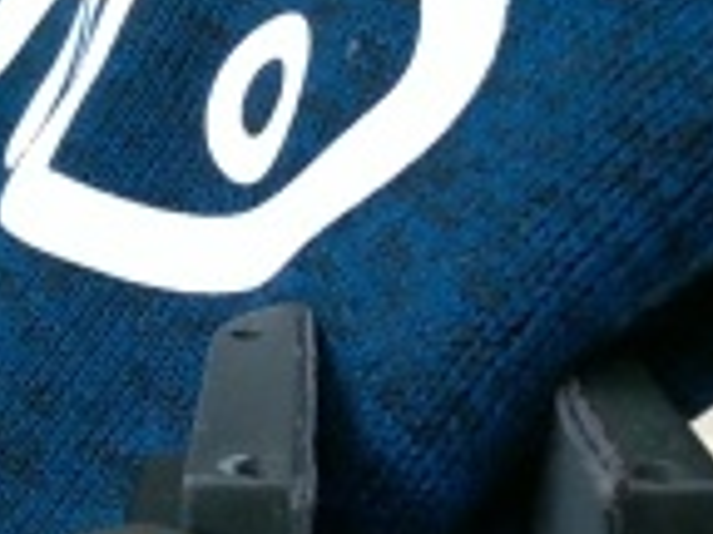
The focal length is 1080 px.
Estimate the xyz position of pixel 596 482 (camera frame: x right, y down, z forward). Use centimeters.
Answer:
(1.6, 1.5, 7.3)

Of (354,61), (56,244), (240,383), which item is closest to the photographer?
(240,383)

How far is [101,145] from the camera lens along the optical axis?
0.137 metres

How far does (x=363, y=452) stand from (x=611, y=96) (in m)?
0.034

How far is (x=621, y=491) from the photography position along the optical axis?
0.232 feet

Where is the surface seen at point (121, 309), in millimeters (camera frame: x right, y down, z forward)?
(-26, 5, 119)

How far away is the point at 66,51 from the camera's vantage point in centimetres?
16.0

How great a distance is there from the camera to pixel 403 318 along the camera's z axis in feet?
0.286

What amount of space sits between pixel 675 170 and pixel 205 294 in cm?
5.0

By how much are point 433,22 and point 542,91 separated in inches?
0.60

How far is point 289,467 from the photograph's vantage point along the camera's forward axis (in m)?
0.070

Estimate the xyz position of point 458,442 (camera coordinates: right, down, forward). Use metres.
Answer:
(0.008, 0.014, 0.083)

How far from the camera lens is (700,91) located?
0.264ft

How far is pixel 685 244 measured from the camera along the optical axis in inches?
3.20

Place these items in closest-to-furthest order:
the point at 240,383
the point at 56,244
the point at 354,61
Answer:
the point at 240,383, the point at 354,61, the point at 56,244

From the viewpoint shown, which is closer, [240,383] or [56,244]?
[240,383]

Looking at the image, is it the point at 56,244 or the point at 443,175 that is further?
the point at 56,244

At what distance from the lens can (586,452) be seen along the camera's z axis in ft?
0.252

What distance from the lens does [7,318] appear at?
5.23 inches

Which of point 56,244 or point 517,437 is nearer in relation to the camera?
point 517,437

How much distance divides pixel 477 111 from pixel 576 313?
2.0cm

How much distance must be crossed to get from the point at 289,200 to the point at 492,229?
0.026 m

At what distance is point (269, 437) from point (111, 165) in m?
0.071
